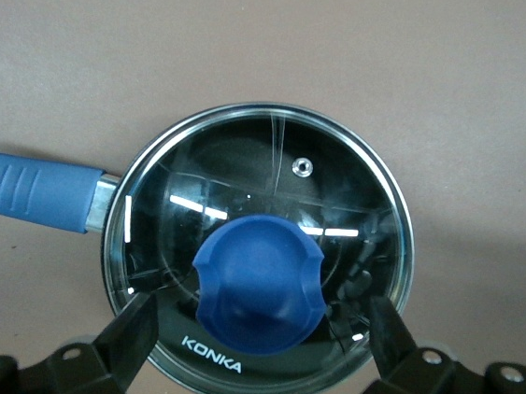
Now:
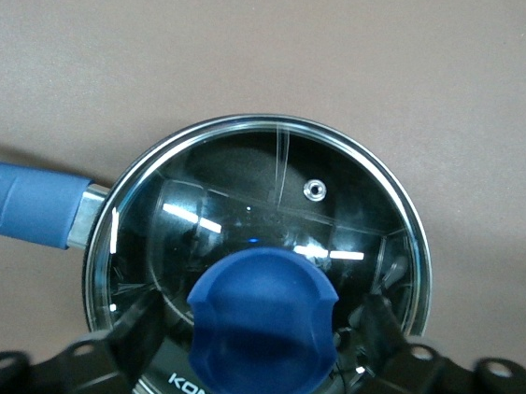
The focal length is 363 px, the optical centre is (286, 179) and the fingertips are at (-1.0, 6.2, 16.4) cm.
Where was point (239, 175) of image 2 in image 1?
[238, 163]
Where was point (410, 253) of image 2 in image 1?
[394, 225]
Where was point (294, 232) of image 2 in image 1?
[289, 211]
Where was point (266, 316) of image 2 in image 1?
[262, 275]
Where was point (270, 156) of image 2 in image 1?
[265, 144]
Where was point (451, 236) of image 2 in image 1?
[440, 211]
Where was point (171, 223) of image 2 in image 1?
[178, 212]
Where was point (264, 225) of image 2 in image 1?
[263, 208]
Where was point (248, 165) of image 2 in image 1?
[245, 154]
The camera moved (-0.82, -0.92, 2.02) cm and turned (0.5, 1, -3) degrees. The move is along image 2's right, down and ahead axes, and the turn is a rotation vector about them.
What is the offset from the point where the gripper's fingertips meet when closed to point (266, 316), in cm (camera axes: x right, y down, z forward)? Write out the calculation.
Same point in image 1: (262, 275)
Lens distortion: small
Without the rotation = (262, 275) rotated by (-0.5, -1, 3) degrees = (250, 277)
Shift in y = 277 - 316 = -39 px
Pixels from centre = 277 - 179 = 98 px
Depth = (focal length * move down - pixels from centre * move ahead) / shift = (363 * (-0.92) - 98 * 2.02) / (-39) = (-333.96 - 197.96) / (-39) = -531.92 / (-39) = 13.6 cm
Right of the camera = (x - centre x) * depth / focal length = (266 - 286) * 13.6 / 363 = -0.7 cm
Down from the camera = (y - centre y) * depth / focal length = (316 - 179) * 13.6 / 363 = 5.1 cm
Offset = (right, down, depth) - fingertips = (-0.7, 5.1, 13.6) - (-1.0, 6.2, 16.4) = (0.3, -1.1, -2.8) cm
Between the fingers? maybe
